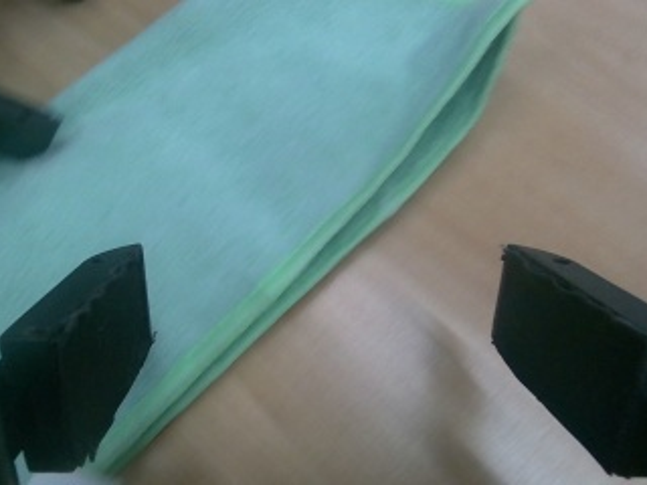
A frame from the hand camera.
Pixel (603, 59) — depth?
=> 17.3 centimetres.
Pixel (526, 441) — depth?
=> 11.4 centimetres.
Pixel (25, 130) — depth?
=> 13.7 centimetres.
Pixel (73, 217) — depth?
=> 14.0 centimetres.
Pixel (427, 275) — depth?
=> 13.4 centimetres.
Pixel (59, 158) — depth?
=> 14.9 centimetres.
